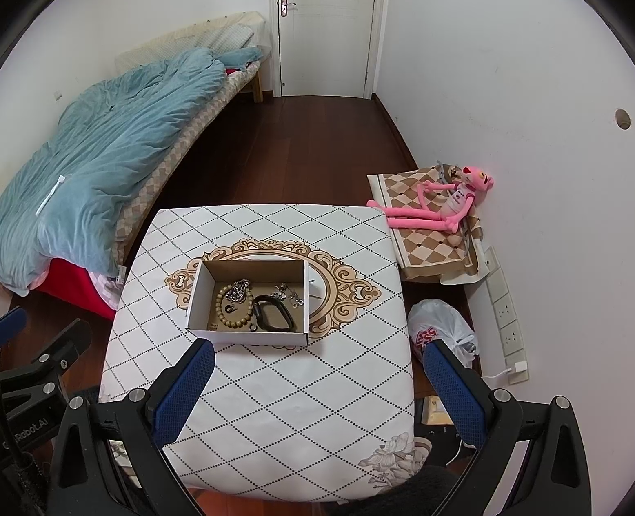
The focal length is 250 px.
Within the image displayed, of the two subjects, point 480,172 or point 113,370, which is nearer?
point 113,370

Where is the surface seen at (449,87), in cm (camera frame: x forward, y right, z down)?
(79.9, 57.4, -75.6)

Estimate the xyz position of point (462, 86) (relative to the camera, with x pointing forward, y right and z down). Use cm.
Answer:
(70.5, 57.6, -69.4)

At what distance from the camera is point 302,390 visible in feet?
1.135

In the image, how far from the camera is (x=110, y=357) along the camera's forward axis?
1.121 ft

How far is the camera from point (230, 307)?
0.417 metres

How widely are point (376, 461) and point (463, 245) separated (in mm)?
767

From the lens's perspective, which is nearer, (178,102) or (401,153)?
(178,102)

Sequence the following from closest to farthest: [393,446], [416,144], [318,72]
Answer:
[393,446] → [416,144] → [318,72]

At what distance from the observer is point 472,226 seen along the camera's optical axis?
2.499ft

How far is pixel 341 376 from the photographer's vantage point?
360 millimetres

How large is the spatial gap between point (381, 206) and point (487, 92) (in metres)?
0.609

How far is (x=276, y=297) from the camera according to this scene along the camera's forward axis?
0.431 metres

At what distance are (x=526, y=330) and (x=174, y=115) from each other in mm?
1345

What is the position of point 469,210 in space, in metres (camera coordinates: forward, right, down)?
(0.769, 0.538, -0.175)

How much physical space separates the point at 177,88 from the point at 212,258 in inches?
39.66

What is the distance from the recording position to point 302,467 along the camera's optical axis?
10.80 inches

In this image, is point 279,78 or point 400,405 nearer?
point 400,405

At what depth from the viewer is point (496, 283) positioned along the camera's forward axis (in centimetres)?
65.8

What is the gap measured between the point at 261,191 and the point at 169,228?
30.91 inches

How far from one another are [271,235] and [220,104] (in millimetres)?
1034

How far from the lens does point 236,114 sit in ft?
6.055

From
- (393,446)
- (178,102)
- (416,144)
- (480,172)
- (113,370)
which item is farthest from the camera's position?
(416,144)
